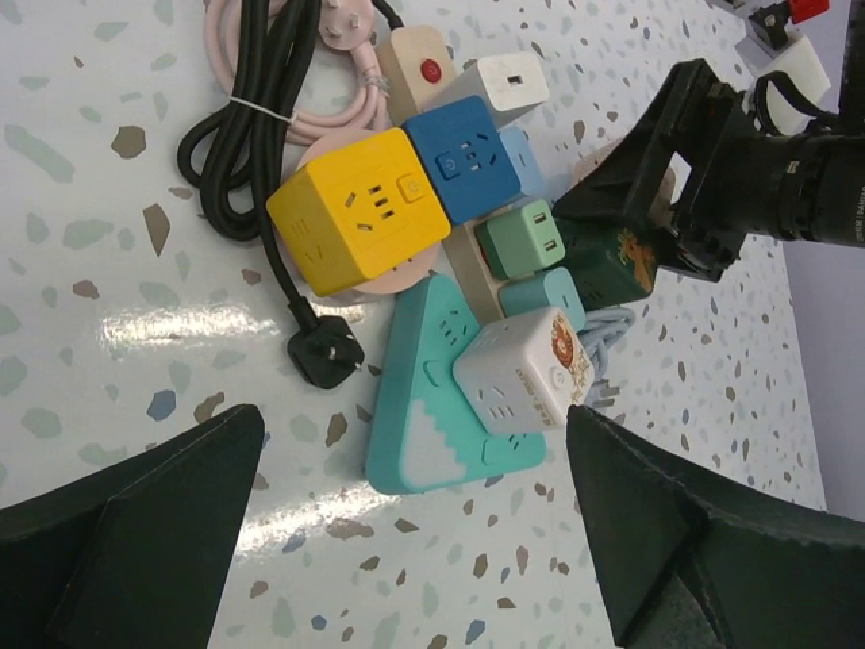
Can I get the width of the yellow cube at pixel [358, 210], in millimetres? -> Somewhere near 79 millimetres.
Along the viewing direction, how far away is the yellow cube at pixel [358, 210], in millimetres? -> Around 239 millimetres.
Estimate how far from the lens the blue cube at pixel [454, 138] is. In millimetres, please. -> Roughly 276 millimetres.
